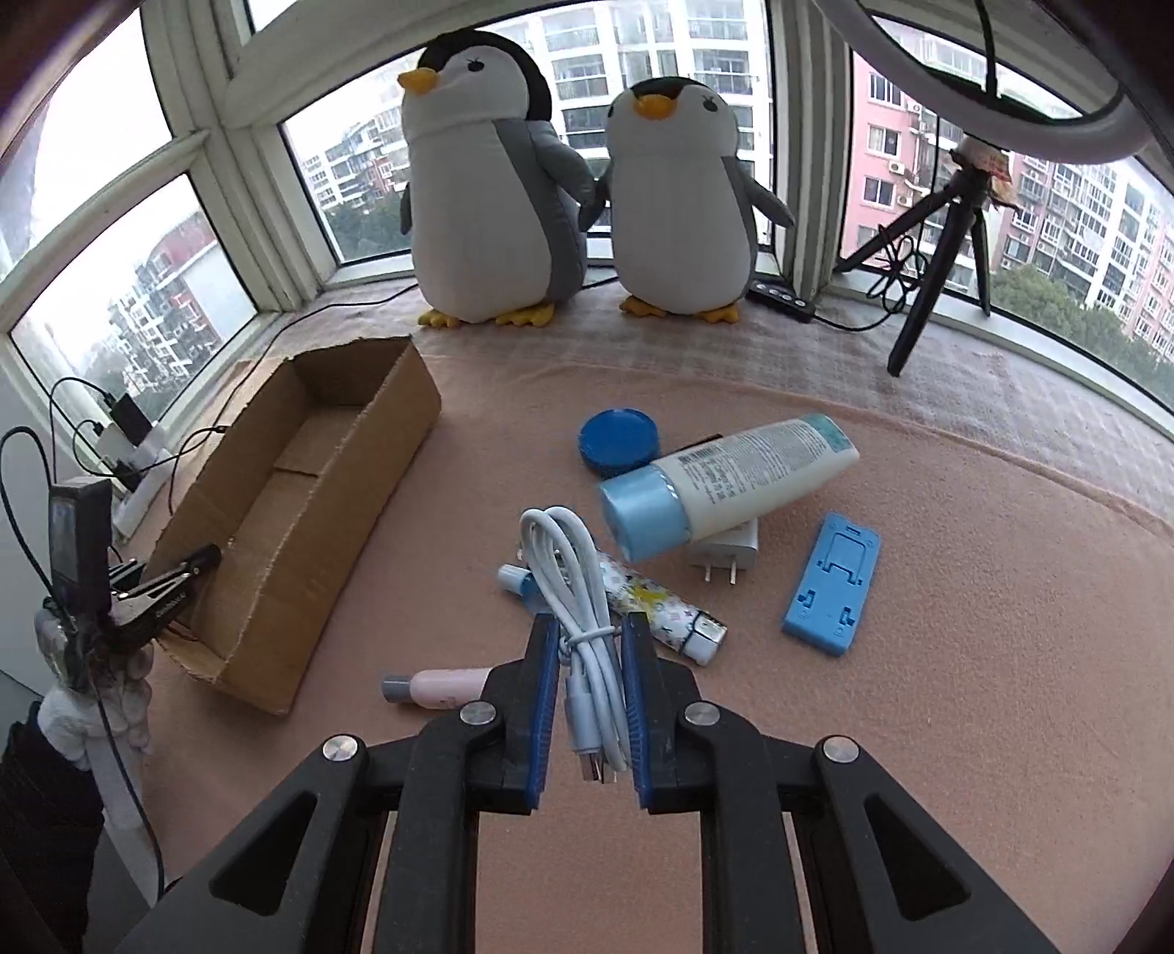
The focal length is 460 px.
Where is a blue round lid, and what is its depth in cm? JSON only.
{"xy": [621, 439], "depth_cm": 27.6}
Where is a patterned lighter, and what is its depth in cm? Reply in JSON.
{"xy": [660, 601], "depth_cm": 21.5}
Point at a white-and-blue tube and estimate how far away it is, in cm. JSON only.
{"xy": [734, 477], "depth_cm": 20.1}
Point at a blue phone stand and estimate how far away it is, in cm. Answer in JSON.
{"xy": [833, 584], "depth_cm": 20.8}
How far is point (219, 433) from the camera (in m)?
0.40
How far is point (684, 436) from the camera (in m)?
0.29
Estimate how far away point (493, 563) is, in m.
0.25
